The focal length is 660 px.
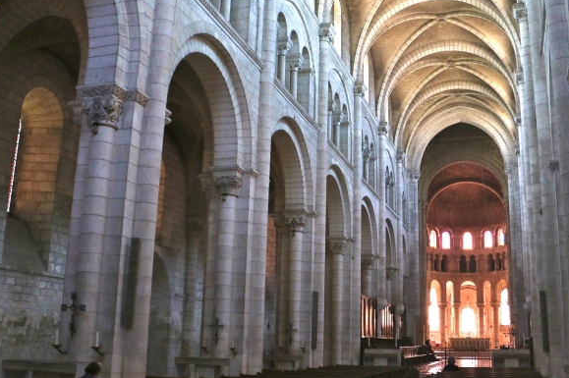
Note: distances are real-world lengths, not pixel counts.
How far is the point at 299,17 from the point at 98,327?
14696mm

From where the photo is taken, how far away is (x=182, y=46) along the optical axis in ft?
48.9

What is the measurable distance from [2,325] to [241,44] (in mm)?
9484

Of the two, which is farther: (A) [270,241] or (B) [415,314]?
(B) [415,314]

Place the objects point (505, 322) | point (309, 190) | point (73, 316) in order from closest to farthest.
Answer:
1. point (73, 316)
2. point (309, 190)
3. point (505, 322)

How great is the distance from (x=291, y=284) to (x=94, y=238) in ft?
35.9

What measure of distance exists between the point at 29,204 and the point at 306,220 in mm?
8956

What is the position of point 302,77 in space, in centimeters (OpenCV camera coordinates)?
(66, -414, 2423)

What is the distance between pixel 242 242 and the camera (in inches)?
699

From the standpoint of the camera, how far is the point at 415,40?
3748 centimetres

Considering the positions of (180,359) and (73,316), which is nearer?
(73,316)

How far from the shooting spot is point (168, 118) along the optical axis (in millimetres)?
13880

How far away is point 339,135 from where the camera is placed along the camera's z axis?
98.6ft

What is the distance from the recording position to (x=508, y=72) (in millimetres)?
36472

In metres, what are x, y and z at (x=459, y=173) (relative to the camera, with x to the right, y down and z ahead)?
(15.96, -1.43, 59.37)

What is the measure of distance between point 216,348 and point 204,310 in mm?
1058

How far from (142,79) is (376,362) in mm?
20173

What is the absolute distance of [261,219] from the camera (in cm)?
1872

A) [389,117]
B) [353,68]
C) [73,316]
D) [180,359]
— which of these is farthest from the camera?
[389,117]

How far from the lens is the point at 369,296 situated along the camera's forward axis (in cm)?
3418

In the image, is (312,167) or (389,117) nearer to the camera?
(312,167)

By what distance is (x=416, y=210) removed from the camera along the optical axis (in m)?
48.9

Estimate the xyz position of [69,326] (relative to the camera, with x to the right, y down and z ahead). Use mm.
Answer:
(-3753, 2402, 11709)
